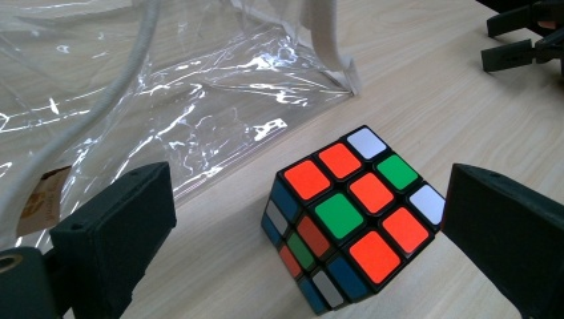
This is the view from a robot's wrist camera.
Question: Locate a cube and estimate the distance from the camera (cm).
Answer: [353, 215], 11.3 cm

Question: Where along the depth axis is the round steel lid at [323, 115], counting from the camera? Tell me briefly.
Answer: I can't spot any round steel lid.

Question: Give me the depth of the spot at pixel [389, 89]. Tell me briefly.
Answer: Relative to the camera, the spot at pixel [389, 89] sits at a depth of 25.9 cm.

